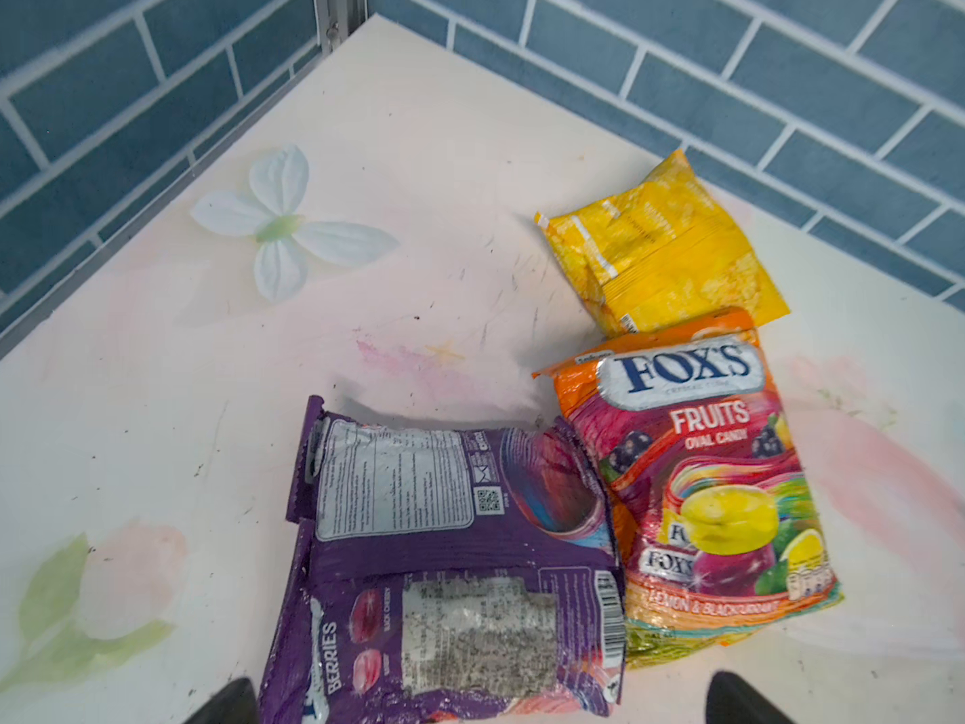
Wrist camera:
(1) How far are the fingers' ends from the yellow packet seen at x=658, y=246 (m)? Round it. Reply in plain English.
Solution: 0.26m, roughly.
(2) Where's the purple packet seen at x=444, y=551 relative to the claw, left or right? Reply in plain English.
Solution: Should be left.
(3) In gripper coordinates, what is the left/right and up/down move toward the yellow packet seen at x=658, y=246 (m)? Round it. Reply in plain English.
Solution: It's 0.11m right and 0.06m up.
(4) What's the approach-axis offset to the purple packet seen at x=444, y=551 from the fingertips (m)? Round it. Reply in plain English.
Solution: About 0.07m along the axis.
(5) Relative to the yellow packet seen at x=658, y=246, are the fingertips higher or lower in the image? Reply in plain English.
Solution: In the image, the fingertips appear lower than the yellow packet seen at x=658, y=246.
